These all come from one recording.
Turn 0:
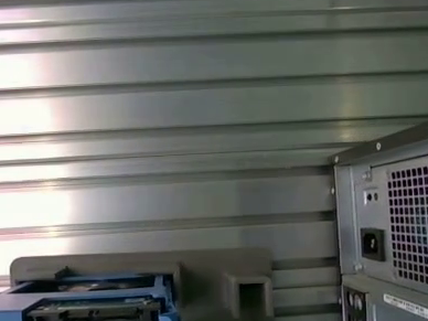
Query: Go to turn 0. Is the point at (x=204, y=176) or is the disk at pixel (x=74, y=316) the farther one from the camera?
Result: Of the point at (x=204, y=176) and the disk at pixel (x=74, y=316), the more remote from the camera is the point at (x=204, y=176).
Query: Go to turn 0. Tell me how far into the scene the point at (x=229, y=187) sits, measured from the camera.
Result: The depth at the point at (x=229, y=187) is 15 inches.
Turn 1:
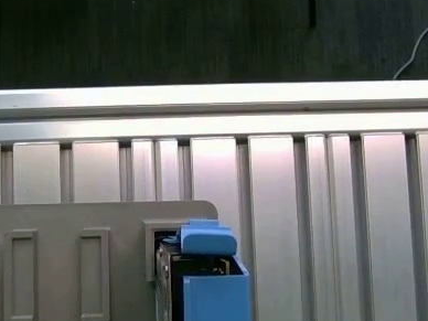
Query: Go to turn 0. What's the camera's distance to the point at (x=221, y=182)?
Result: The distance from the camera to the point at (x=221, y=182) is 15 inches.
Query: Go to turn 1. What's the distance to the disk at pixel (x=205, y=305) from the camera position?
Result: Measured from the camera, the disk at pixel (x=205, y=305) is 5 inches away.
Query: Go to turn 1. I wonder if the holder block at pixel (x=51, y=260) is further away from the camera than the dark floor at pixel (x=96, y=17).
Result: no
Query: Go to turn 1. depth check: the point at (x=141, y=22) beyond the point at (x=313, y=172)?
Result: yes
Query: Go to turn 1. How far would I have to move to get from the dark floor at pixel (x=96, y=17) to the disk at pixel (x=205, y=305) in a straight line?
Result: The distance from the dark floor at pixel (x=96, y=17) to the disk at pixel (x=205, y=305) is 45 inches.
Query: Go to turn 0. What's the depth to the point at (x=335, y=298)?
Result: Looking through the camera, the point at (x=335, y=298) is about 15 inches away.
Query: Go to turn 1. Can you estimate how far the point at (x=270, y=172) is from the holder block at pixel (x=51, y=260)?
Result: Taking depth into account, the holder block at pixel (x=51, y=260) and the point at (x=270, y=172) are 6 inches apart.
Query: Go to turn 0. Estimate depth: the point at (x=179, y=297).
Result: The point at (x=179, y=297) sits 13 inches from the camera.
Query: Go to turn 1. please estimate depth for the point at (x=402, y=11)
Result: The estimated depth of the point at (x=402, y=11) from the camera is 51 inches.
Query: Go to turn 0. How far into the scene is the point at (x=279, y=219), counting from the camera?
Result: The depth at the point at (x=279, y=219) is 15 inches.
